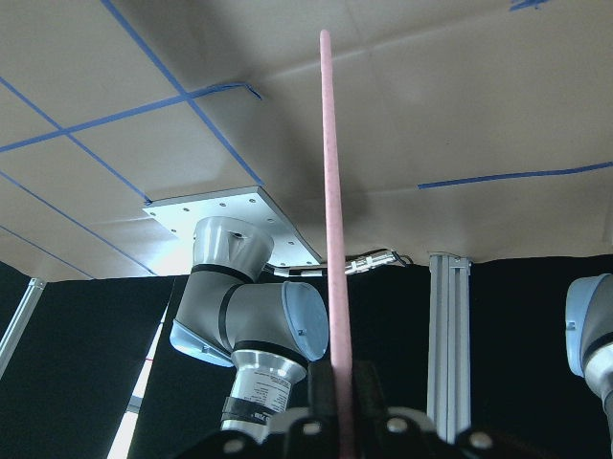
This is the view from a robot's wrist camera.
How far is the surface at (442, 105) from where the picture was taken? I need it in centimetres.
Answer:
50.3cm
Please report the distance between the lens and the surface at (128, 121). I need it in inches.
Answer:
24.4in
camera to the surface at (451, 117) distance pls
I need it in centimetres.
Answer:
51.6cm
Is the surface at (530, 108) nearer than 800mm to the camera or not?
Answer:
yes
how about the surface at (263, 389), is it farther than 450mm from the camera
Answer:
yes
